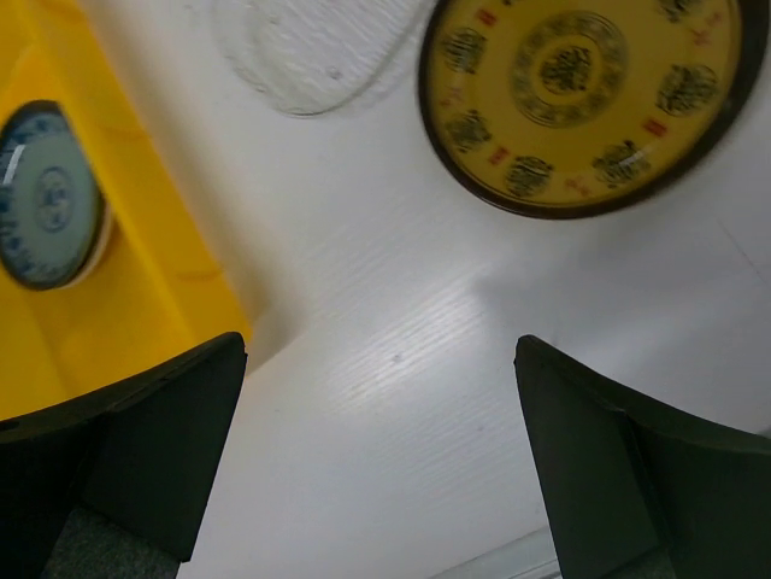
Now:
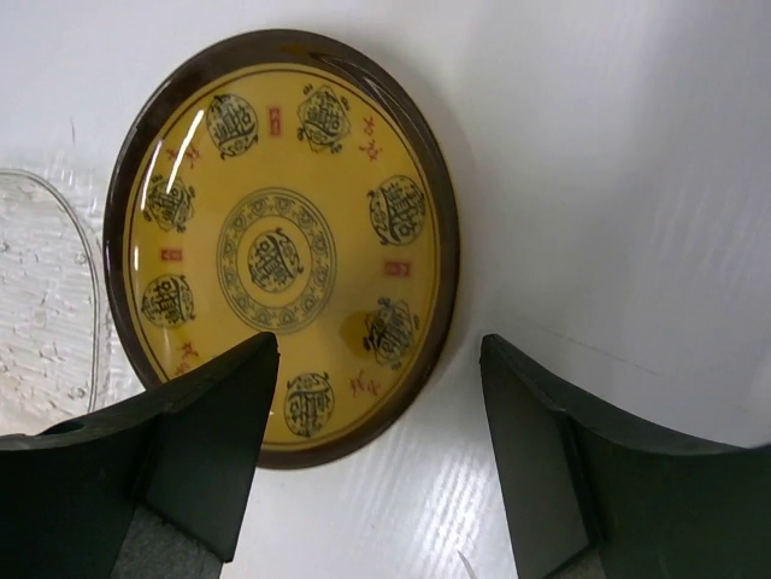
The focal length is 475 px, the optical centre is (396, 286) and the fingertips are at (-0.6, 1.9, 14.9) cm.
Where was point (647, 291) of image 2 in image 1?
out of view
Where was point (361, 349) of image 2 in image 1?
[589, 164]
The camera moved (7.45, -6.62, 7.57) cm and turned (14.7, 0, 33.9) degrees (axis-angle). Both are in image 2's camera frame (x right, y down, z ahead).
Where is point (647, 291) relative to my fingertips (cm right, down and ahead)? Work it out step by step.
Same point in image 1: out of view, so can't triangulate
Depth by eye ≈ 13.3 cm
Right of the camera = (x - centre x) * depth / focal length = (647 - 396) * 13.3 / 475 = 7.0 cm
Down from the camera = (y - centre y) * depth / focal length = (291 - 286) * 13.3 / 475 = 0.1 cm
From the fingertips = (right, down, depth) - fingertips = (7.0, 0.1, 13.3) - (-0.6, 1.9, 14.9) = (7.6, -1.8, -1.6) cm
Between the fingers? no
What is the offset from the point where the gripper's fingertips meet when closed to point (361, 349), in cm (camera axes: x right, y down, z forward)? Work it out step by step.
Same point in image 1: (589, 164)
Lens distortion: small
With the camera's turn undone = (589, 164) rotated by (-14.7, 0, -33.9) degrees = (517, 201)
Shift in x = 517 - 361 = 156 px
Pixels from centre = 517 - 396 = 121 px
Depth = (focal length * move right - pixels from centre * move ahead) / shift = (475 * 7.45 - 121 * 7.57) / 156 = (3538.75 - 915.97) / 156 = 2622.78 / 156 = 16.8 cm
Right of the camera = (x - centre x) * depth / focal length = (361 - 396) * 16.8 / 475 = -1.2 cm
Down from the camera = (y - centre y) * depth / focal length = (349 - 286) * 16.8 / 475 = 2.2 cm
From the fingertips = (right, down, depth) - fingertips = (-1.2, 2.2, 16.8) - (-0.6, 1.9, 14.9) = (-0.6, 0.3, 1.9) cm
Between the fingers? maybe
